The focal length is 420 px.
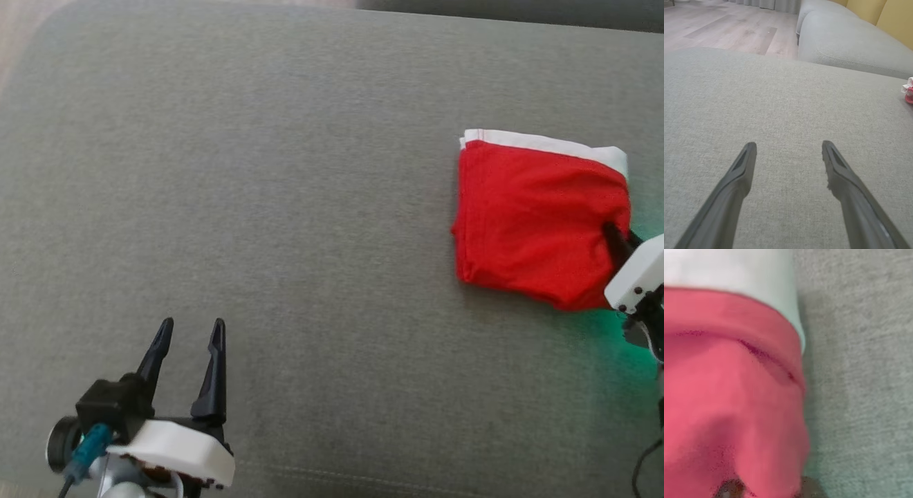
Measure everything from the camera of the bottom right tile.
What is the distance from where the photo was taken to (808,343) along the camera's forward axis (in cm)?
12.7

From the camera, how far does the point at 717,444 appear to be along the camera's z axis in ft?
0.307

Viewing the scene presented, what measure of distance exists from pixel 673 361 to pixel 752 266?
3.3cm

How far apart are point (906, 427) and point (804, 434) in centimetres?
2.6

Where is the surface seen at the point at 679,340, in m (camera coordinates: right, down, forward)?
(-0.028, -0.008, 0.110)

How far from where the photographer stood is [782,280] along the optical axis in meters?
0.121

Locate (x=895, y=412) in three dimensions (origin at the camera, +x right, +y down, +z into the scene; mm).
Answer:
(27, 10, 107)

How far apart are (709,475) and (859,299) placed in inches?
2.69

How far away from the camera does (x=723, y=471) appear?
0.094m

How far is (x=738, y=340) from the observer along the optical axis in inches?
4.26

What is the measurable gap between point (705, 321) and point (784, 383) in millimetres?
25

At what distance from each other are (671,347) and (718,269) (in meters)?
0.025

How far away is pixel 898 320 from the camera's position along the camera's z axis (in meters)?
0.121

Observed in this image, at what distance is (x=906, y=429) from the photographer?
0.104 metres

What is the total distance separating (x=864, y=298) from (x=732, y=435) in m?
0.060

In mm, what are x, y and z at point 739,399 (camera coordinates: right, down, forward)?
(-11, 6, 95)

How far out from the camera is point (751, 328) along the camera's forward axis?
0.108m

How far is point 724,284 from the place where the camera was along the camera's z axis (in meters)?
0.116
